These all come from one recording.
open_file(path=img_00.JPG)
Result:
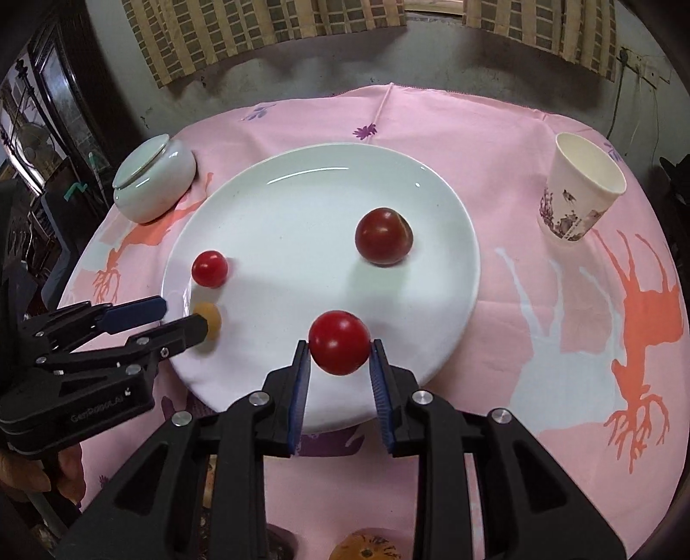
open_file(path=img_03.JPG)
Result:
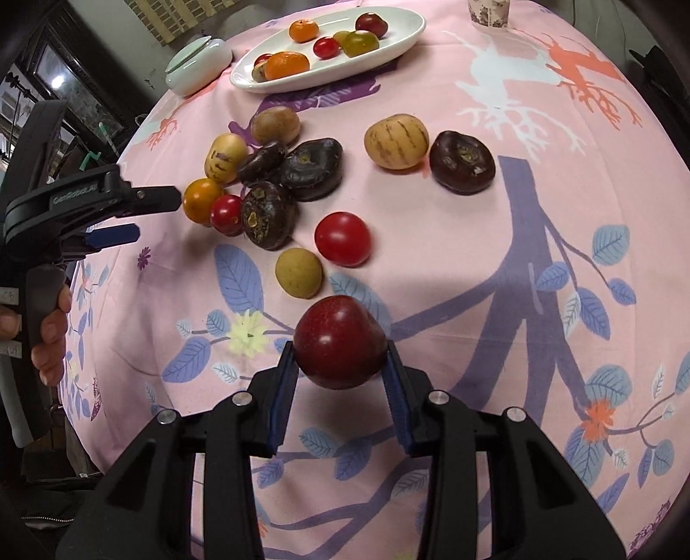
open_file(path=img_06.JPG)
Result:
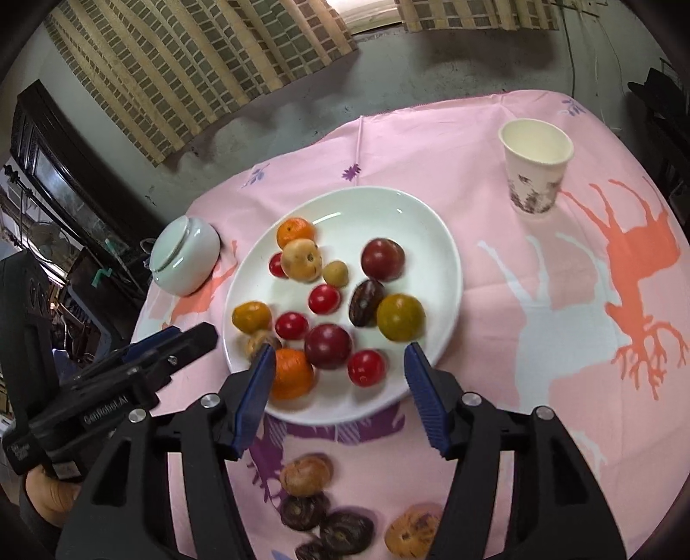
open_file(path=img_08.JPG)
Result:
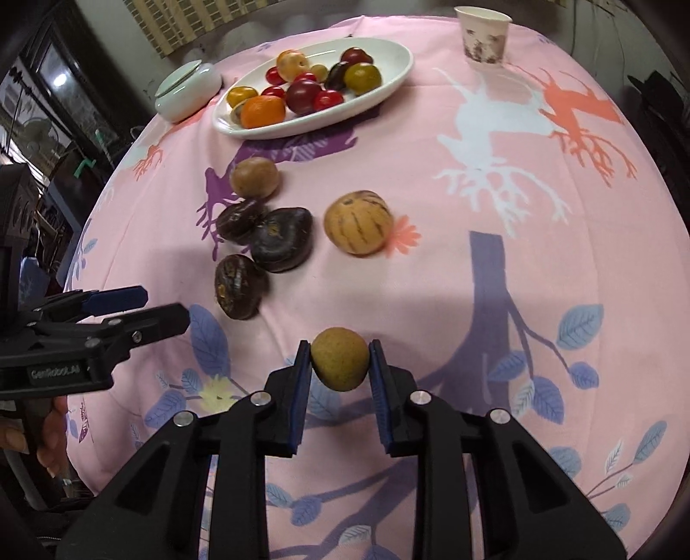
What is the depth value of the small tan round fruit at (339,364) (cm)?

10.7

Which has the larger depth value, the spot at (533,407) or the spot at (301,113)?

spot at (301,113)

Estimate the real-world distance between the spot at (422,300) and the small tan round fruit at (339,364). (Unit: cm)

7.2

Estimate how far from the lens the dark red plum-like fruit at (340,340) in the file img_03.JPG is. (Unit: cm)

9.9

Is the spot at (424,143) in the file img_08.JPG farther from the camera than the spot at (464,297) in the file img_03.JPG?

yes

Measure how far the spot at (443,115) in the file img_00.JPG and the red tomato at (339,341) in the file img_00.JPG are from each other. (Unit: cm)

32.6

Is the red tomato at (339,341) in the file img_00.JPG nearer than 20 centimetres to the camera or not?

yes

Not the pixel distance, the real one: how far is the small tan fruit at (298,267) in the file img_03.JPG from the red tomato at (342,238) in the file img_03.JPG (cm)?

2.9

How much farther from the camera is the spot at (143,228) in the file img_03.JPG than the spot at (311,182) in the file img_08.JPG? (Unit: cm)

3.8

